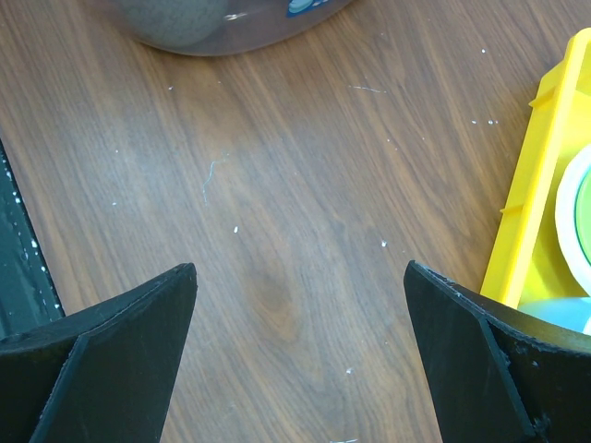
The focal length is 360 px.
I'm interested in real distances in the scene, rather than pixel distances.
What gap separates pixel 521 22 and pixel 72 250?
1.718 ft

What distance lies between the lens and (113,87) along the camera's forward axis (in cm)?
34.1

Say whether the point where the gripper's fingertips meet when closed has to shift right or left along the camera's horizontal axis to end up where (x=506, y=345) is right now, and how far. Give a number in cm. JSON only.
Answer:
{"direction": "right", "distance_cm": 4.4}

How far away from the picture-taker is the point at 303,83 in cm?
36.4

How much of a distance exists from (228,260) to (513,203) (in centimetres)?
27.8

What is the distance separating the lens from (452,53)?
0.39 meters

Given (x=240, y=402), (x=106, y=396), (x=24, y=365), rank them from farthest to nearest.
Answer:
(x=240, y=402)
(x=106, y=396)
(x=24, y=365)

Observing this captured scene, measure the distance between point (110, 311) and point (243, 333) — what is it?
0.794 ft

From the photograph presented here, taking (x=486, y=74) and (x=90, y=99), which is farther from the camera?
(x=486, y=74)

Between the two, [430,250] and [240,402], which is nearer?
[240,402]

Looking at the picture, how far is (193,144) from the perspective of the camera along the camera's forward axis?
34.2 centimetres

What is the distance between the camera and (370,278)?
34.4cm

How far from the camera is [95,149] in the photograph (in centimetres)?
33.1

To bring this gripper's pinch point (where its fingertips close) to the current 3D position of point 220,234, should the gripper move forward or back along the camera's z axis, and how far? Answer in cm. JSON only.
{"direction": "forward", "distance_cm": 18.4}

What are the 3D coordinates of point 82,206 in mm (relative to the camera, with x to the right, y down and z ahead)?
(-197, -19, 323)

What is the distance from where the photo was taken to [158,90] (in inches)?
13.61

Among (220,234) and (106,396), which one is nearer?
(106,396)

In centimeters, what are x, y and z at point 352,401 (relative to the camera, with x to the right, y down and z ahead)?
(4.4, 15.7, 32.6)

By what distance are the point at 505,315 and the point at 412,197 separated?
0.28 meters

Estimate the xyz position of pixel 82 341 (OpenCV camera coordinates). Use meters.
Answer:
(-0.045, 0.023, 0.073)

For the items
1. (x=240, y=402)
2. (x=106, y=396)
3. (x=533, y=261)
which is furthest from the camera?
(x=533, y=261)

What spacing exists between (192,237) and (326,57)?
8.88 inches

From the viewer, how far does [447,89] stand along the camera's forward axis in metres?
0.38

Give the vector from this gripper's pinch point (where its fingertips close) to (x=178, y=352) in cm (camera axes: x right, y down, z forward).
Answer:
(-4.2, 2.6, -2.2)

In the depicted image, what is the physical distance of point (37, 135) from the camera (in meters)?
0.33

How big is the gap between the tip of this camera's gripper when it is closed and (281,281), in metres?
0.19

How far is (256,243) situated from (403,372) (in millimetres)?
181
